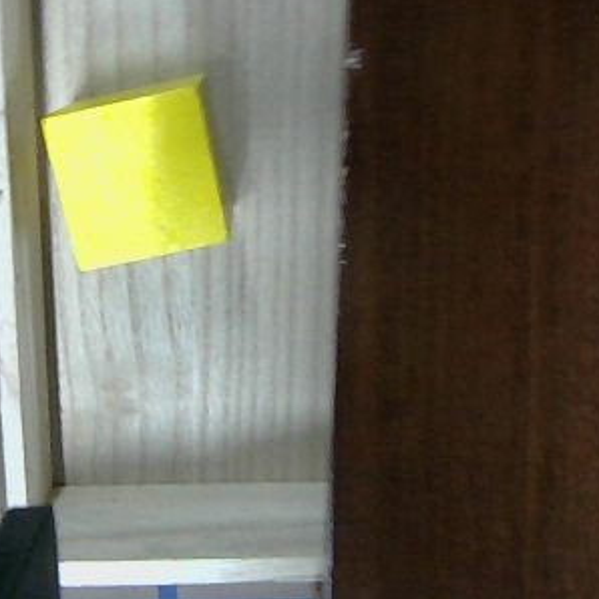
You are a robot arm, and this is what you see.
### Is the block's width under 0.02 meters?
No

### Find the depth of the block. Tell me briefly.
Depth: 0.289 meters.

